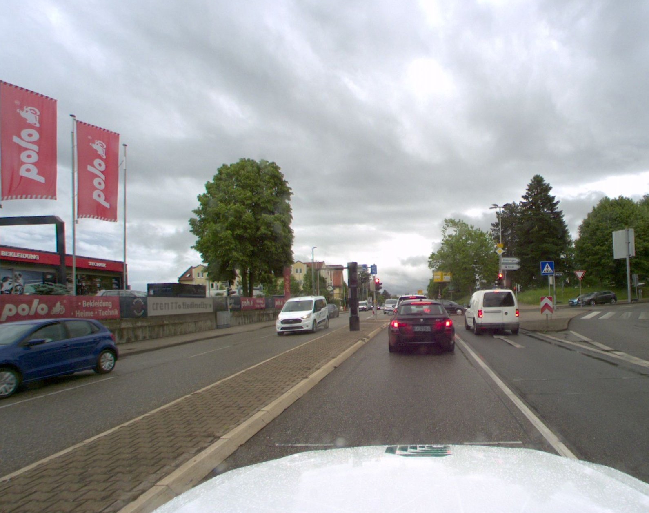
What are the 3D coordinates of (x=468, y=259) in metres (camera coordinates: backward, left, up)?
(-54.27, -20.88, -0.25)

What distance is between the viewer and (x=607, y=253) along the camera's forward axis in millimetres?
47720

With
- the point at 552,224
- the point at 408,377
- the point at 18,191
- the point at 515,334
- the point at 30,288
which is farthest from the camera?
the point at 552,224

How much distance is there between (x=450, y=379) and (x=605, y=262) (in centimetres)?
5544

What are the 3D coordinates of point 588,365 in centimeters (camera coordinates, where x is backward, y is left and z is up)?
(-729, -561, -225)

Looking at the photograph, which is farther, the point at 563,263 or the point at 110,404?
the point at 563,263

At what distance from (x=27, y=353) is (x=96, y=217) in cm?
1061

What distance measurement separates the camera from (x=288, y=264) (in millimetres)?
47528

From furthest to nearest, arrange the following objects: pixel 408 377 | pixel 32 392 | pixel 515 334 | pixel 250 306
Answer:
pixel 250 306
pixel 515 334
pixel 32 392
pixel 408 377

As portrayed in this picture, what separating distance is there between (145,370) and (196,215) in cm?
3717

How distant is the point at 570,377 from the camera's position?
20.6 ft

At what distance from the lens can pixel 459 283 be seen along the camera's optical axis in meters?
66.5

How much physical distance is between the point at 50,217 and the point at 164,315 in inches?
884

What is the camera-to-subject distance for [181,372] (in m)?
9.95

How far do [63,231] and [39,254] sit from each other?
116 inches

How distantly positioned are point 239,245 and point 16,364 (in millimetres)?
35266

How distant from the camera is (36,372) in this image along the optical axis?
9195 millimetres

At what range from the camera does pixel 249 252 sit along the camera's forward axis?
44.1m

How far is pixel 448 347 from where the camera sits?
1035 centimetres

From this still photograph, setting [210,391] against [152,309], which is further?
[152,309]

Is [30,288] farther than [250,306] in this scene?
Yes

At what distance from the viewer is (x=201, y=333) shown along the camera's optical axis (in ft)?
80.4

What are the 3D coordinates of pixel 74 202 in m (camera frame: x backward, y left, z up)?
(-18.64, 9.51, 1.97)
